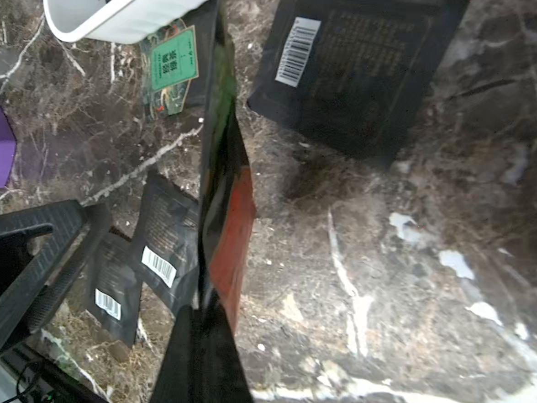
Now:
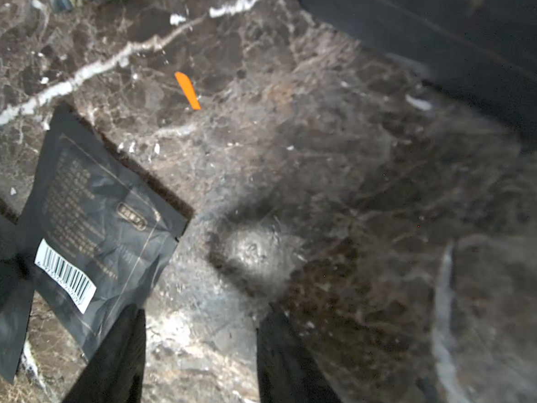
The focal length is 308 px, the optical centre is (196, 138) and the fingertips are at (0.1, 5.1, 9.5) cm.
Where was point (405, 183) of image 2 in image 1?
[306, 182]
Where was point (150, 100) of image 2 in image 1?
[193, 160]
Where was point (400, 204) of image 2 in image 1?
[306, 193]
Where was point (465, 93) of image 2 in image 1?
[317, 138]
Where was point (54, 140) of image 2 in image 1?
[148, 189]
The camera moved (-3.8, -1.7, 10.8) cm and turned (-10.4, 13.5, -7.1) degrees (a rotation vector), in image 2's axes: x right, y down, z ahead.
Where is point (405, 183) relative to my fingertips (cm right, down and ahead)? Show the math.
In image 1: (306, 182)
Lens distortion: small
Without the rotation = (306, 182) rotated by (10.4, -13.5, 7.1) degrees = (226, 133)
Parallax in x = 226 - 405 = -179 px
Pixels from centre = 226 - 196 = 30 px
Depth = (focal length · move right - pixels from centre · move ahead) / parallax = (308 · (-3.8) - 30 · 10.8) / (-179) = (-1170.4 - 324) / (-179) = -1494.4 / (-179) = 8.3 cm
Right of the camera = (x - centre x) · depth / focal length = (405 - 196) · 8.3 / 308 = 5.6 cm
Down from the camera = (y - centre y) · depth / focal length = (183 - 138) · 8.3 / 308 = 1.2 cm
From the fingertips = (right, down, depth) - fingertips = (5.6, 1.2, 8.3) - (0.1, 5.1, 9.5) = (5.5, -3.9, -1.2) cm
Between the fingers? no
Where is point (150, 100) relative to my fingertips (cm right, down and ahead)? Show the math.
In image 1: (193, 160)
Lens distortion: small, but non-square pixels can throw off triangulation
Depth ≈ 11.9 cm
Right of the camera = (x - centre x) · depth / focal length = (150 - 196) · 11.9 / 308 = -1.8 cm
Down from the camera = (y - centre y) · depth / focal length = (100 - 138) · 11.9 / 308 = -1.5 cm
From the fingertips = (right, down, depth) - fingertips = (-1.8, -1.5, 11.9) - (0.1, 5.1, 9.5) = (-1.9, -6.6, 2.4) cm
Between the fingers? no
